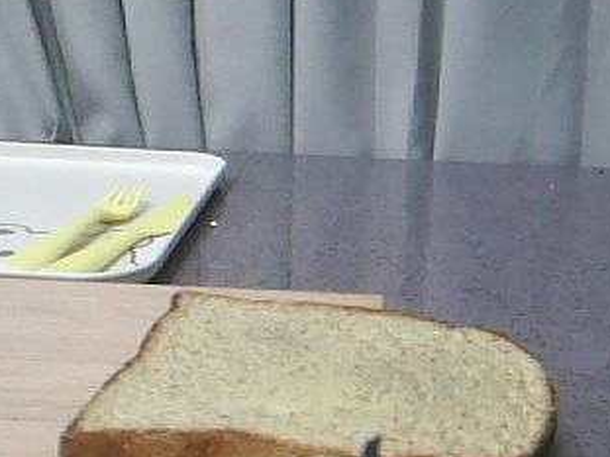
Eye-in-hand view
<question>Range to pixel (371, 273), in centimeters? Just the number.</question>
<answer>51.3</answer>
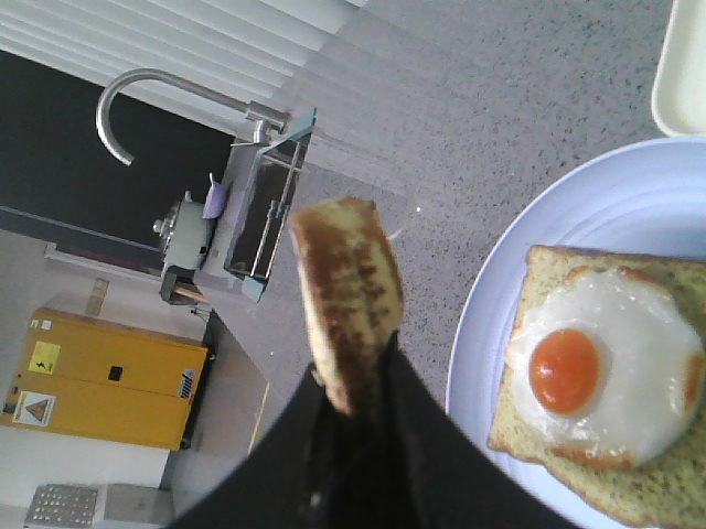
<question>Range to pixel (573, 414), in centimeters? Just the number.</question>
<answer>23.7</answer>
